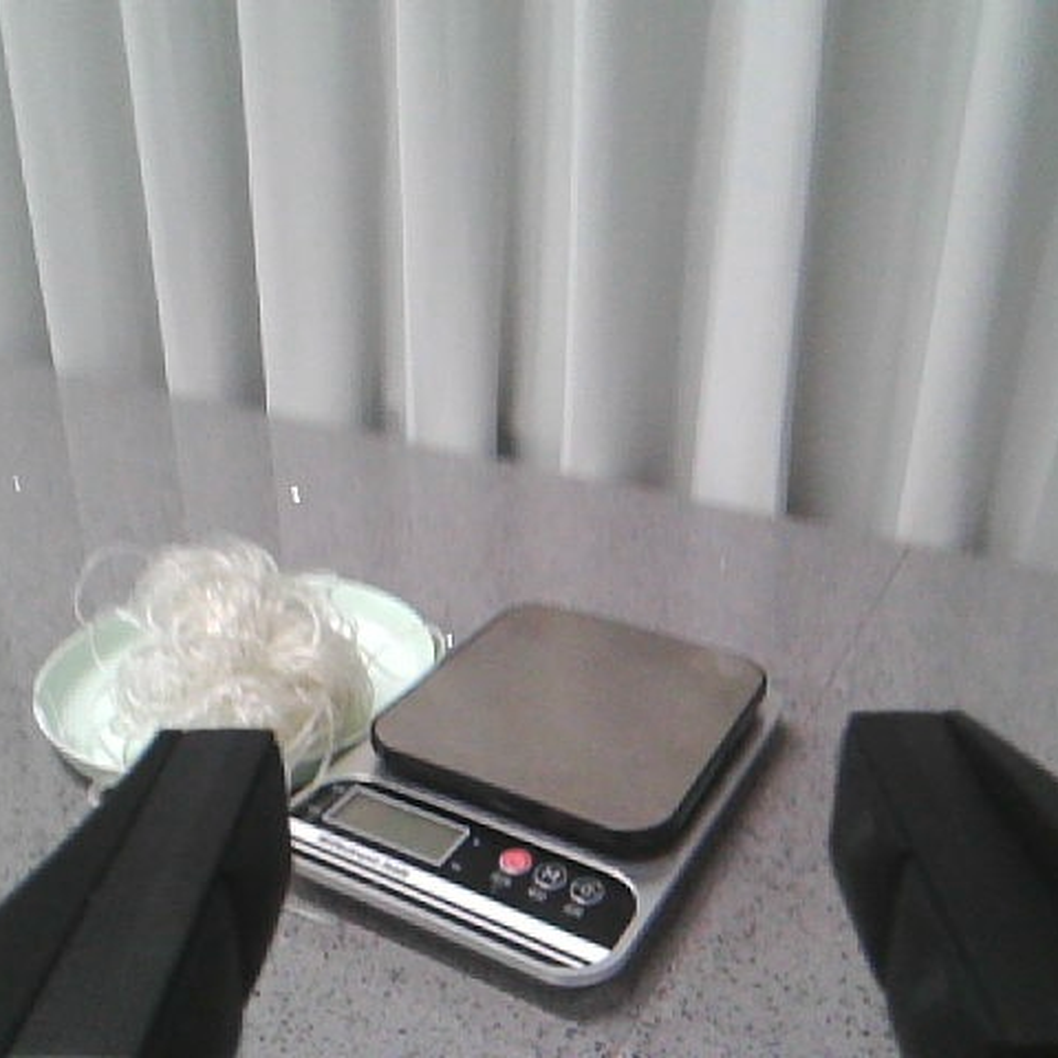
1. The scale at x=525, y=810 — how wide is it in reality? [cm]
14.2
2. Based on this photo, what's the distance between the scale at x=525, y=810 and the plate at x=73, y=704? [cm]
23.2
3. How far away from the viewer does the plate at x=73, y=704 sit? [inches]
20.1
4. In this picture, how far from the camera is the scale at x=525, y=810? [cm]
41.9
